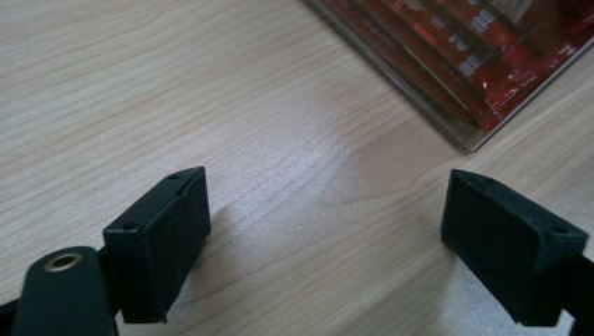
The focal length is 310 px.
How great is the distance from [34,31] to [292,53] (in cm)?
13.6

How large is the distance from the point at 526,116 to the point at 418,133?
0.171 feet

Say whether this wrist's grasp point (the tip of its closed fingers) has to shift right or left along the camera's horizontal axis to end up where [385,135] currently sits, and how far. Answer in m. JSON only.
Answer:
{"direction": "right", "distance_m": 0.030}

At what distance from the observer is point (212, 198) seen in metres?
0.122

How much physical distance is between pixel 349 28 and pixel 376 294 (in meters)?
0.128

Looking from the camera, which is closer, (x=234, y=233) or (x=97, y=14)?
(x=234, y=233)

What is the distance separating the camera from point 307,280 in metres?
0.107

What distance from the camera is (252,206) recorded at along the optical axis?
0.392ft

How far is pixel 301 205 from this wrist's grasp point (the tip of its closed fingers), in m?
0.012

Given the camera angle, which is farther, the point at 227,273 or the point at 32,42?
the point at 32,42

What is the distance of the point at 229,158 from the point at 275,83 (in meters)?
0.045

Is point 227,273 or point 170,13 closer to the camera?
point 227,273

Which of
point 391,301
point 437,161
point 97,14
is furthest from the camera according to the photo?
point 97,14

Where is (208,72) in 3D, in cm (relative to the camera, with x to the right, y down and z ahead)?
(-4.4, -4.7, 14.9)

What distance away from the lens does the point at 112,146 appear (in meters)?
0.130

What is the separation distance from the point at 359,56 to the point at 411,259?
102 mm

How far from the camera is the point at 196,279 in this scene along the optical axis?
0.350 feet

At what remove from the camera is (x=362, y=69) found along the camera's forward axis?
15.2cm

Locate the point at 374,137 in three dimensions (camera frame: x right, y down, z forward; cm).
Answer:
(3.4, -1.3, 13.4)

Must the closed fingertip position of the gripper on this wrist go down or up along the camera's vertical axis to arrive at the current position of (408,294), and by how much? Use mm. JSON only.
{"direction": "down", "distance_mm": 36}

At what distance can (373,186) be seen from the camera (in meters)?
0.123

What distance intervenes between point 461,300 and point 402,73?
0.326 ft

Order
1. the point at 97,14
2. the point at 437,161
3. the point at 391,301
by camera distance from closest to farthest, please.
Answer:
1. the point at 391,301
2. the point at 437,161
3. the point at 97,14

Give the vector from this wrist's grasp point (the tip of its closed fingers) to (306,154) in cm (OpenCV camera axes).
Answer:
(-0.6, -1.3, 1.7)

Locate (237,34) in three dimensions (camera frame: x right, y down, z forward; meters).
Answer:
(-0.032, -0.071, 0.161)

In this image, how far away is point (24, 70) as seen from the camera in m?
0.147

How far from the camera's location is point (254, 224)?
11.6 centimetres
